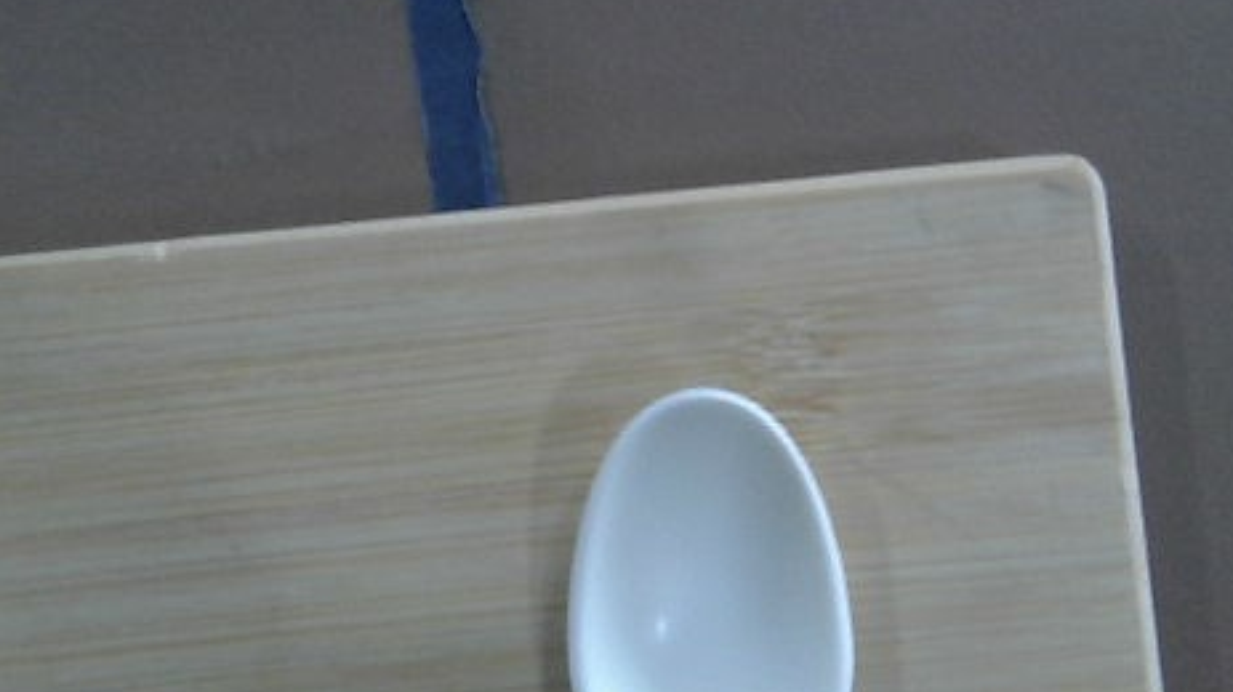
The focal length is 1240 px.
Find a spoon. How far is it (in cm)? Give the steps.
Position in the image: (707, 586)
Edge pixels: (573, 686), (850, 686)
Size in pixels = 850 − 573 = 277 px
Actual size ≈ 3.2 cm
Depth = focal length × actual size / size in pixels = 1240 × 3.2 / 277 = 14.3 cm
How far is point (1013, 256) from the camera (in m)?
0.155
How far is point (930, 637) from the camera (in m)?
0.153
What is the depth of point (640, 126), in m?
0.172
